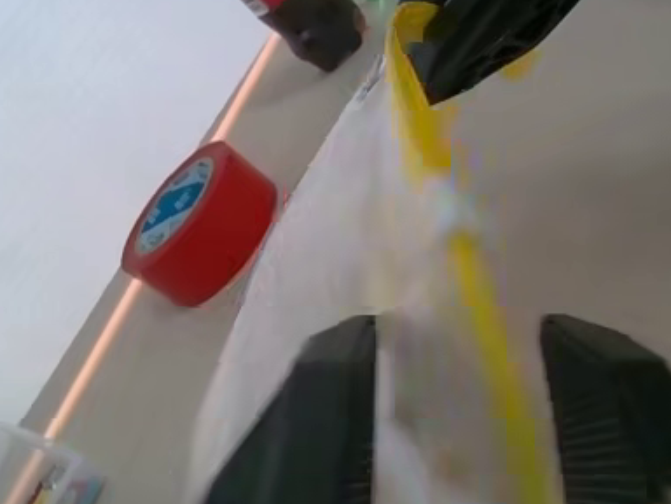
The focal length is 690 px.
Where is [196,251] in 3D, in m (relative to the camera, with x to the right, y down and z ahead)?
(-0.086, 0.000, 0.438)

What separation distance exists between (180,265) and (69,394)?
0.185m

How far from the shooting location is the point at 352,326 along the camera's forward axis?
0.094 metres

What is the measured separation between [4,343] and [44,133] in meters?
0.235

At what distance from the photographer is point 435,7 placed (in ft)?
0.581

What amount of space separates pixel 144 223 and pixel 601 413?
1.530ft

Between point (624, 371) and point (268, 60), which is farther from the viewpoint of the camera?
point (268, 60)

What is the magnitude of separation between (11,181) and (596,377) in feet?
2.551

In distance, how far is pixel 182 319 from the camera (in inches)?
18.38

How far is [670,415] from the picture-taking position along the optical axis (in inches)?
2.64

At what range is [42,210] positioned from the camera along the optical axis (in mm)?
779

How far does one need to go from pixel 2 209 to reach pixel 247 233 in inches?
16.88

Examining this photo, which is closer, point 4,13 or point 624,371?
point 624,371

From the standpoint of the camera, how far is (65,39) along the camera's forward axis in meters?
0.748

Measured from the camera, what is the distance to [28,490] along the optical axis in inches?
15.70

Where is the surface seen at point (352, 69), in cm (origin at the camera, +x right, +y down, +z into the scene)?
(1.2, -13.2, 50.2)

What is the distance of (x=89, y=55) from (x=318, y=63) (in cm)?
35.8

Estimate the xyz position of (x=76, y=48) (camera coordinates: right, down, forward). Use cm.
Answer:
(-27.4, -21.5, 75.8)

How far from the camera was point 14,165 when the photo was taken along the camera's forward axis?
0.752m

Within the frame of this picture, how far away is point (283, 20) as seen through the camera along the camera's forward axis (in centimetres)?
49.7
